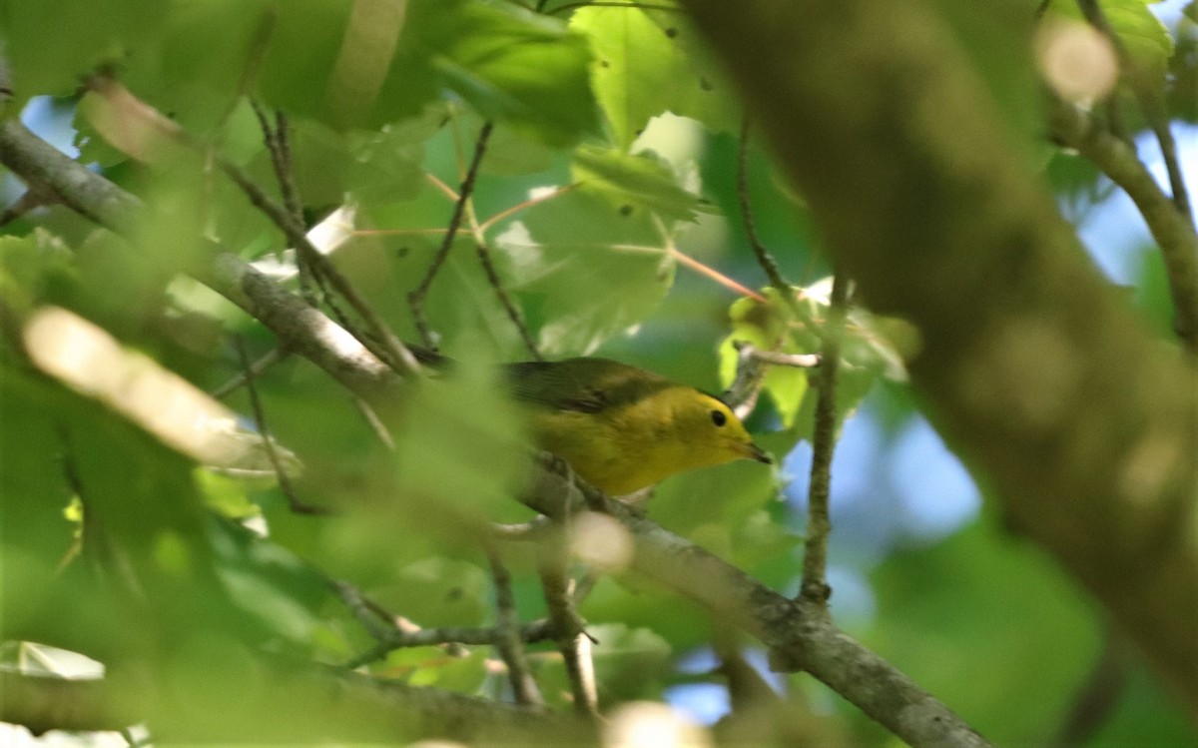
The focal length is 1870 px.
The distance between the lens and the green leaf at (804, 336) is 70 centimetres.
The green leaf at (804, 336) is roughly 6 centimetres across.
The blurred branch at (823, 449) lies at roughly 59 centimetres from the camera.
Straight-line distance, the blurred branch at (823, 449) to the green leaf at (804, 336): 12 centimetres.
The maximum extent of the blurred branch at (823, 449) is roughly 10 centimetres.
